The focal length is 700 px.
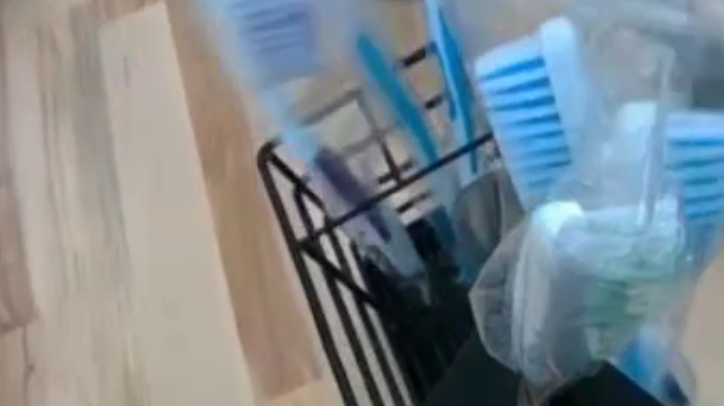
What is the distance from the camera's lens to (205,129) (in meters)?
0.380

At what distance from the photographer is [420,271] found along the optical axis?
0.913ft

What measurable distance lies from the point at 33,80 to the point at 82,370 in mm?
199

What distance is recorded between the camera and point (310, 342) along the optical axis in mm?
298

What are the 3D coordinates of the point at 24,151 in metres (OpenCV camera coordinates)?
(-0.182, -0.027, 0.411)

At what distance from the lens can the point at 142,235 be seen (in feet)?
1.167

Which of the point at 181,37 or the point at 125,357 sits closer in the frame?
the point at 125,357

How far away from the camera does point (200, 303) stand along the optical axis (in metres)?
0.325

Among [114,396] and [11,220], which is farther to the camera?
[11,220]

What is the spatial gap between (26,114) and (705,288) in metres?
0.374

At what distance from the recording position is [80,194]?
1.252ft

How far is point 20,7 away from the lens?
1.584ft

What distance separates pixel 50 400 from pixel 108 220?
0.298ft

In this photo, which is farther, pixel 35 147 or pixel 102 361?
pixel 35 147

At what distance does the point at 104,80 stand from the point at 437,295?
251 millimetres

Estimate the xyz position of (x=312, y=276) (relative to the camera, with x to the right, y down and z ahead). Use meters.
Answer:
(-0.021, 0.033, 0.313)

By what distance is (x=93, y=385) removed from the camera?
1.047 feet
